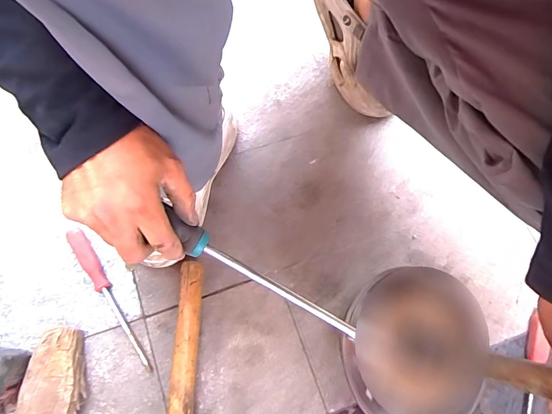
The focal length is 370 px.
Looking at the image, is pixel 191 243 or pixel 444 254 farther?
pixel 444 254

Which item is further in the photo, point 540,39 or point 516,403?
point 516,403

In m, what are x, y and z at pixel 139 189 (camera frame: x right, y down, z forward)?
(-0.106, -0.014, 0.279)

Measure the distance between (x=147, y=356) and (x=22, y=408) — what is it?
15.4 centimetres

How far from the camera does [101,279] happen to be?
509 mm

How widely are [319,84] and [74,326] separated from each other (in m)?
0.551

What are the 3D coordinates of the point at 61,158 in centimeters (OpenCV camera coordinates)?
(-17.1, -3.9, 28.4)

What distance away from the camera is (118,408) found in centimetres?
47.7

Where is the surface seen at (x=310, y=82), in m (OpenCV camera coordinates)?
(0.061, -0.223, 0.666)

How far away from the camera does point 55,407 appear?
43.6cm

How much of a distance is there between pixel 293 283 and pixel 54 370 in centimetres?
33.4

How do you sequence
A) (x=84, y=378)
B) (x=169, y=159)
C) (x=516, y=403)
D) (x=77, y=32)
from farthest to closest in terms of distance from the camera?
(x=516, y=403) → (x=84, y=378) → (x=169, y=159) → (x=77, y=32)

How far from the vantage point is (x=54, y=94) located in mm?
262

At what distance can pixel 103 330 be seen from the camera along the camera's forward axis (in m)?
0.501

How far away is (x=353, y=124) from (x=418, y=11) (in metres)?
0.287

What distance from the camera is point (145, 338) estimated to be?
0.504 meters

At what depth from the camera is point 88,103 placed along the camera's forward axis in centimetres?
26.9

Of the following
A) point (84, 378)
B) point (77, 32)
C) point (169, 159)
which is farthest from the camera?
point (84, 378)

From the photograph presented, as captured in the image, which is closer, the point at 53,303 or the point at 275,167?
the point at 53,303

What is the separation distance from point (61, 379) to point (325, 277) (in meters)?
0.378

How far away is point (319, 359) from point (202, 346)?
0.538ft

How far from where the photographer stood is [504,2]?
334 mm

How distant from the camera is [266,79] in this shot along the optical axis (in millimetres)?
654
